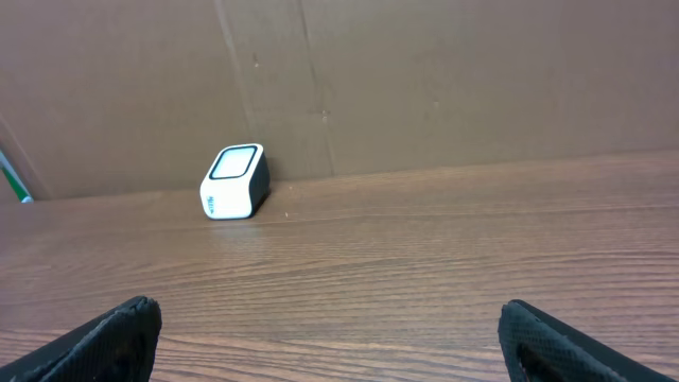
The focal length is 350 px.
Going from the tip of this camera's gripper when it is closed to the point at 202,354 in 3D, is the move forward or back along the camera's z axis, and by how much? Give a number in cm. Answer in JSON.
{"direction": "forward", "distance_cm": 23.0}

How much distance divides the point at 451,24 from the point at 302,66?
0.241 m

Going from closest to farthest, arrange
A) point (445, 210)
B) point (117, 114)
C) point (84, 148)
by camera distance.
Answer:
1. point (445, 210)
2. point (117, 114)
3. point (84, 148)

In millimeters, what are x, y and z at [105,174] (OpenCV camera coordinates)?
(-539, -35, 797)

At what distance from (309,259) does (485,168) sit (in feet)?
1.119

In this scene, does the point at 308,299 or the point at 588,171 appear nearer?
the point at 308,299

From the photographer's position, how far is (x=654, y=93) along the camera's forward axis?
0.493 metres

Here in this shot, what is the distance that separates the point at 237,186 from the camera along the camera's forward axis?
544 mm

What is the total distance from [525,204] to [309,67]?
393 mm

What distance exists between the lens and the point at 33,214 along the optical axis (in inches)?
30.23

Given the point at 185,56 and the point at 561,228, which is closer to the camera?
the point at 561,228

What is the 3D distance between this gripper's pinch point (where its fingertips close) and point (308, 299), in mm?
287

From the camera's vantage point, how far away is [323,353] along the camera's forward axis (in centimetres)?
30.3

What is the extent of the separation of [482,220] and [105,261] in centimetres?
54.7

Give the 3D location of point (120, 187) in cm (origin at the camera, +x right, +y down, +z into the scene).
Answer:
(-50.9, -0.5, 80.6)

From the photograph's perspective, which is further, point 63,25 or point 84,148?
point 84,148

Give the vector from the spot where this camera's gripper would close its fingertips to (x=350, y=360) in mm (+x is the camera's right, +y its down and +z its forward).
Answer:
(12, 111, 197)

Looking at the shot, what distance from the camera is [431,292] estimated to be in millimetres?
346

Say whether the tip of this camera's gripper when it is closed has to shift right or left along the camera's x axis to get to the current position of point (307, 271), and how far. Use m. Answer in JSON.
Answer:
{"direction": "left", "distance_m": 0.035}

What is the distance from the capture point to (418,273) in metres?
0.374

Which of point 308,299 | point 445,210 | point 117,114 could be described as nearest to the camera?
point 308,299

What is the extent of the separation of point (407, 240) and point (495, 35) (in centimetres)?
33.0

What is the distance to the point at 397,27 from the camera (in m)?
0.523

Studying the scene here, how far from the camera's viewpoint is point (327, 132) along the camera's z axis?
62.5 centimetres

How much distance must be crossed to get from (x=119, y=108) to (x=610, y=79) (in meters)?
0.871

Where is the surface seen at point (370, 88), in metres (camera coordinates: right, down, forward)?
(0.057, -0.168, 0.574)

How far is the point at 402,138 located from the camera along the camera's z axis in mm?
600
